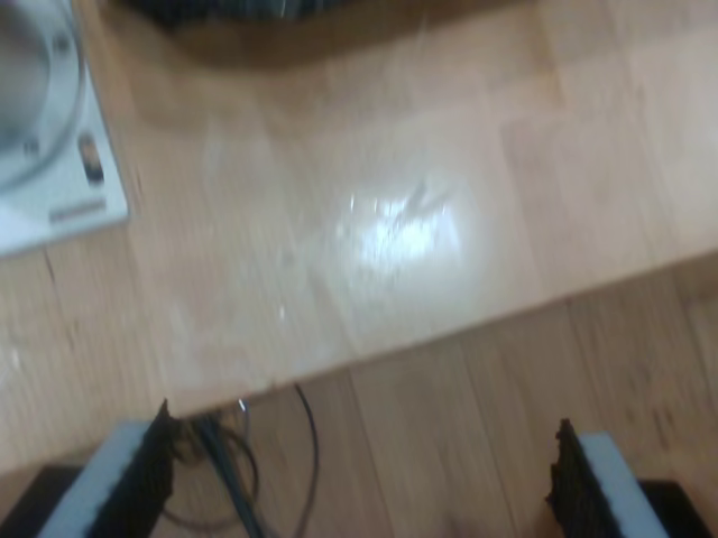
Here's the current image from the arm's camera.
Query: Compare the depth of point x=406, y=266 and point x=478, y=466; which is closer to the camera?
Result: Point x=406, y=266
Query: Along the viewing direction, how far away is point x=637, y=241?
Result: 39.8 cm
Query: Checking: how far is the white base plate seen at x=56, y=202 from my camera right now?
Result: 36.8 cm
